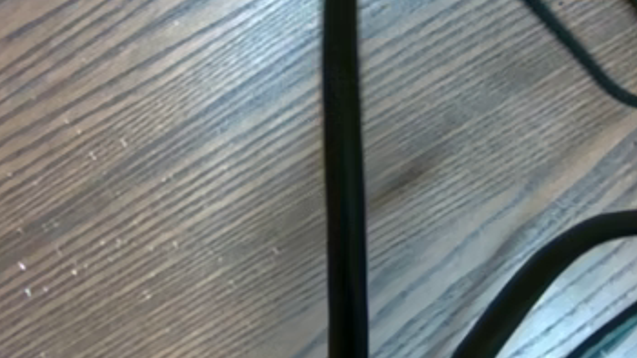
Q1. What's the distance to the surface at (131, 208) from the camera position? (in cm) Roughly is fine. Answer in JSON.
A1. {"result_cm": 24}

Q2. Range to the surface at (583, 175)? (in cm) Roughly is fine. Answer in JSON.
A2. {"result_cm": 23}

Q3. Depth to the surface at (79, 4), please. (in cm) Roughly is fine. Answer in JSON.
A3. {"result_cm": 23}

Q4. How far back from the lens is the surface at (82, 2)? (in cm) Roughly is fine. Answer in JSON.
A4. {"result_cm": 23}

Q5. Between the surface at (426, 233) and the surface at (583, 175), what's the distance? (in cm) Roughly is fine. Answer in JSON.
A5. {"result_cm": 7}

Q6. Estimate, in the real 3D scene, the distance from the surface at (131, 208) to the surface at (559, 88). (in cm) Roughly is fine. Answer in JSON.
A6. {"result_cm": 17}

